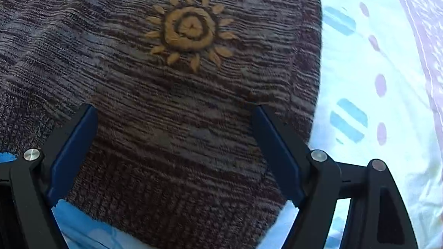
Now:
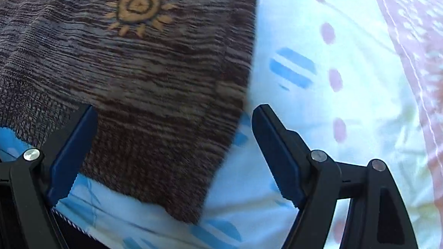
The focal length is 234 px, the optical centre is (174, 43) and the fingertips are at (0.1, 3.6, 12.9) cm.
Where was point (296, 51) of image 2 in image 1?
[353, 103]
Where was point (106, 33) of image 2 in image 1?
[148, 57]
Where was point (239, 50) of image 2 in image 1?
[304, 100]
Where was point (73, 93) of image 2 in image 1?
[99, 129]
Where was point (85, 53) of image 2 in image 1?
[118, 80]
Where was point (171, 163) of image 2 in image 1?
[222, 222]
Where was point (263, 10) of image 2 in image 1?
[326, 53]
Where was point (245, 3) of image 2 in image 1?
[311, 44]
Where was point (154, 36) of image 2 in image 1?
[210, 72]
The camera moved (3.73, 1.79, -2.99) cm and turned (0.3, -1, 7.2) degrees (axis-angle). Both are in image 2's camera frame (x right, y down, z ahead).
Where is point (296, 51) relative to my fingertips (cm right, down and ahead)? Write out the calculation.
Match in image 1: (353, 103)
Lens distortion: too large to triangulate
Depth by eye ≈ 13.6 cm
Right of the camera ≈ 7.9 cm
Down from the camera ≈ 0.6 cm
Offset = (right, down, depth) − fingertips = (7.9, 0.6, 13.6) − (0.1, 3.6, 12.9) = (7.8, -3.0, 0.7) cm
Between the fingers? no
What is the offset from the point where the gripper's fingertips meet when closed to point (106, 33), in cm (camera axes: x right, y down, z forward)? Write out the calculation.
Match in image 1: (148, 57)
Lens distortion: small
With the camera's turn undone = (148, 57) rotated by (-0.3, 1, -7.2) degrees = (154, 61)
Disparity in x = 154 − 106 = 48 px
Pixels from centre = 154 − 174 = -20 px
Depth = (focal length × move right − pixels from centre × move ahead) / disparity = (234 × 3.73 − (-20) × (-2.99)) / 48 = (872.82 − 59.8) / 48 = 813.02 / 48 = 16.9 cm
Right of the camera = (x − centre x) × depth / focal length = (106 − 174) × 16.9 / 234 = -4.9 cm
Down from the camera = (y − centre y) × depth / focal length = (33 − 43) × 16.9 / 234 = -0.7 cm
Offset = (right, down, depth) − fingertips = (-4.9, -0.7, 16.9) − (0.1, 3.6, 12.9) = (-5.0, -4.3, 4.0) cm
Between the fingers? no
